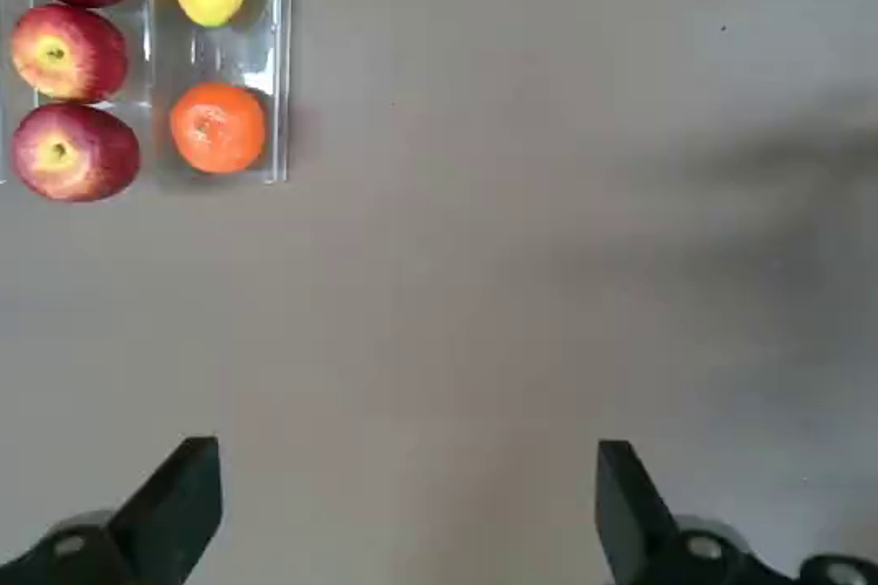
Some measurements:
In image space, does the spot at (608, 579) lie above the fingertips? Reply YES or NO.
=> NO
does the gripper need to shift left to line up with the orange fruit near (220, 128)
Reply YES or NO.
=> YES
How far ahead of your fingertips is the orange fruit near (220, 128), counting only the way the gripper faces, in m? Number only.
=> 0.364
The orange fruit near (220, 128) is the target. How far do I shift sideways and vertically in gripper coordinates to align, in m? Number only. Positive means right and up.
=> (-0.177, 0.096)
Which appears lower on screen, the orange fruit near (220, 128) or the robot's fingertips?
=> the robot's fingertips
